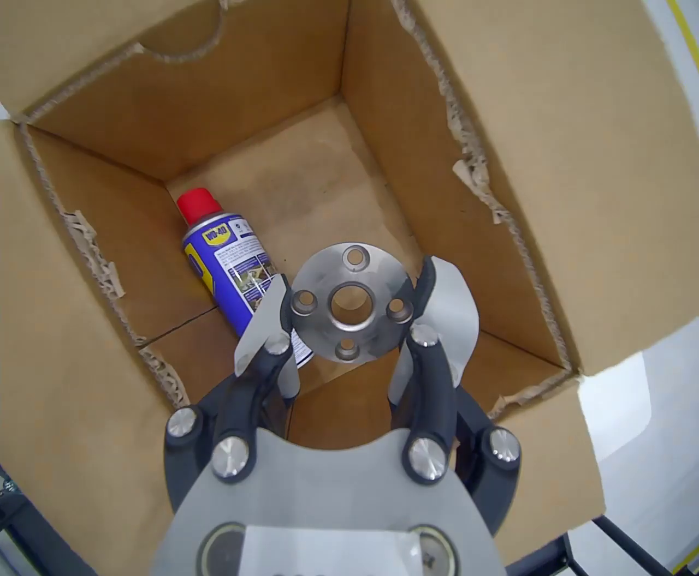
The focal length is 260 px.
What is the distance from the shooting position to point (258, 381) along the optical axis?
7.9cm

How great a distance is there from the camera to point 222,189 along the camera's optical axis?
27.6 cm

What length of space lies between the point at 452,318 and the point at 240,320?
0.193 metres

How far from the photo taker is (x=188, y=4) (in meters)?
0.124

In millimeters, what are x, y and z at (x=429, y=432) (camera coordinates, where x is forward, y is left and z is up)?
(62, -22, -38)

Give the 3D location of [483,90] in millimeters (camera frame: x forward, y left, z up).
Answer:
(136, -79, 104)

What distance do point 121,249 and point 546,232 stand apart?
26.6 centimetres

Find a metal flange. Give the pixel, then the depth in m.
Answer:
(382,275), 0.108 m

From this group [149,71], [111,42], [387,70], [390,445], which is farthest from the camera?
[387,70]

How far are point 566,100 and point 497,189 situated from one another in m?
0.061

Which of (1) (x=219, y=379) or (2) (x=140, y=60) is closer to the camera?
(2) (x=140, y=60)

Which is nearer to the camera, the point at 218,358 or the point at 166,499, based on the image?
the point at 166,499

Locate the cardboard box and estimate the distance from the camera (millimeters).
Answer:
(491, 136), 140 millimeters

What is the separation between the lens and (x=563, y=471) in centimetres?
17.0

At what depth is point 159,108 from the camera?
0.578 feet

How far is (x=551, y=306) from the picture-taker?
158 millimetres

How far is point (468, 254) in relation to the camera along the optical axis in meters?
0.210

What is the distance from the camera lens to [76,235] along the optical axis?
5.41 inches

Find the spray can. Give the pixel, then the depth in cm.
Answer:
(218,246), 22.2 cm

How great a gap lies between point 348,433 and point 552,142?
24.8 cm
